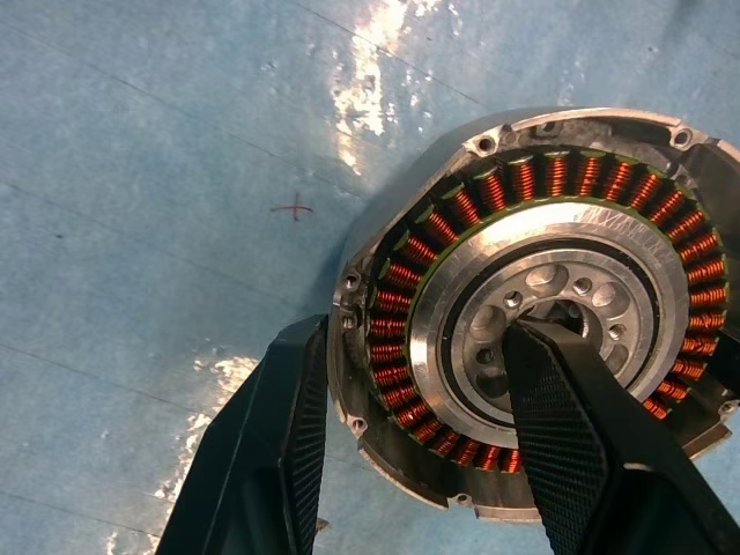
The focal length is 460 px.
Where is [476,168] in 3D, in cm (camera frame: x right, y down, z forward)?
(2.3, -2.1, 9.0)

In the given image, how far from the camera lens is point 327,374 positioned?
0.334 ft

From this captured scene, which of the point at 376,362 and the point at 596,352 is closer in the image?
the point at 596,352

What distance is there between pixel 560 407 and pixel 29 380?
126 mm

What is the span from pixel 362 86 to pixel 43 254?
0.294ft

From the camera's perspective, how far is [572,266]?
9.4cm

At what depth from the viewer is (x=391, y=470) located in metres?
0.109

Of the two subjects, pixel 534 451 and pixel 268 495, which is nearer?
pixel 268 495

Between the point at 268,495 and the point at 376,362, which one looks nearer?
the point at 268,495

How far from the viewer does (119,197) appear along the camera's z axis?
11.2 cm

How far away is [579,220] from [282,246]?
71mm

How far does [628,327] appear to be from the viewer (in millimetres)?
99

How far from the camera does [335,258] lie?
0.401 feet

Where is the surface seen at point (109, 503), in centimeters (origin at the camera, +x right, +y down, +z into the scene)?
(-7.2, 6.4, 12.8)

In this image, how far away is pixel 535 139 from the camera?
0.092 meters

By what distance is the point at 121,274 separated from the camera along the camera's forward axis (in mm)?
116

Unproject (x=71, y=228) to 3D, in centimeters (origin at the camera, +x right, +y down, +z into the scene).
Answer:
(-7.2, -1.2, 11.1)

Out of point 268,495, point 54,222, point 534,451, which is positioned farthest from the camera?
point 54,222

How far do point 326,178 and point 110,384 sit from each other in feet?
0.261

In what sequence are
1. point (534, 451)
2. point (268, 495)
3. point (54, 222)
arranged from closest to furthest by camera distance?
point (268, 495) → point (534, 451) → point (54, 222)

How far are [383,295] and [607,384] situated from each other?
4.5cm

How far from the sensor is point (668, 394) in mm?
107
